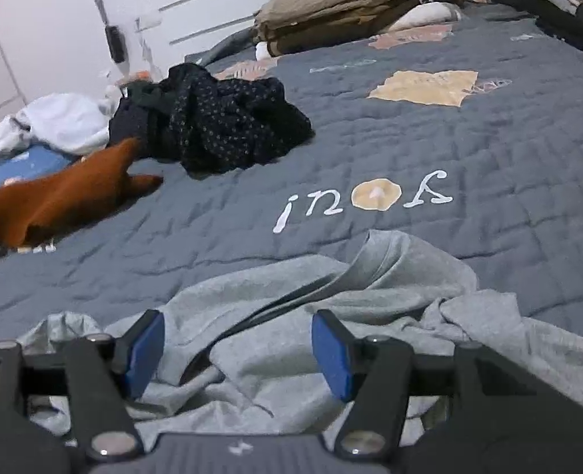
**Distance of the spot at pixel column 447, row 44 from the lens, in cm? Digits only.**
95.7

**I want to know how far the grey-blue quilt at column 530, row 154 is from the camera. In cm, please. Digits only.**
44.6

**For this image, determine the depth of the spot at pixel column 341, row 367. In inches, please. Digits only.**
4.1

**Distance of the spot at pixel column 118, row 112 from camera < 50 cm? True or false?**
false

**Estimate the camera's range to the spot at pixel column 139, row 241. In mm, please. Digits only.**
520

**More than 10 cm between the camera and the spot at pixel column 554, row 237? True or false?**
true

